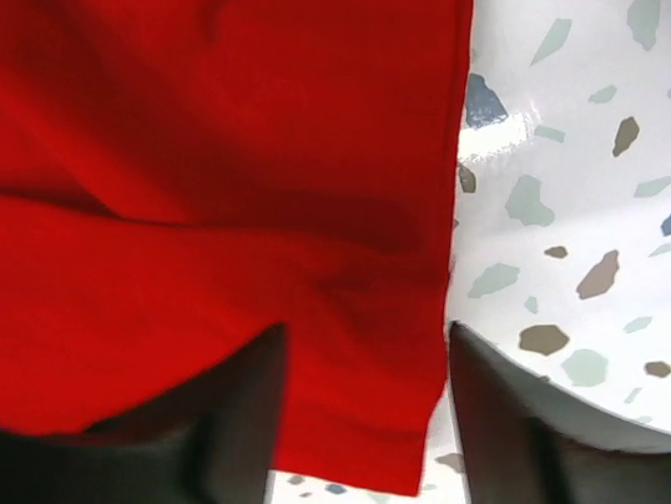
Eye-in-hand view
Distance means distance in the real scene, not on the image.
How distant is the spot at [41, 372] from the spot at [536, 101]? 21.4 centimetres
The spot at [319, 77] from the spot at [627, 171], distance? 10.8 centimetres
Could you estimate how much farther the spot at [489, 334] is from the camera than the spot at [627, 171]? 3.3 centimetres
In this picture, how far from the camera is the spot at [41, 372]? 20.5 centimetres
Roughly how much farther back than the spot at [520, 445] is the spot at [384, 418]? 13.2 centimetres
Say how far the spot at [384, 418] is from the spot at [520, 445]. 13.8 centimetres
Estimate the distance between the camera and the spot at [536, 101]. 15.3 centimetres
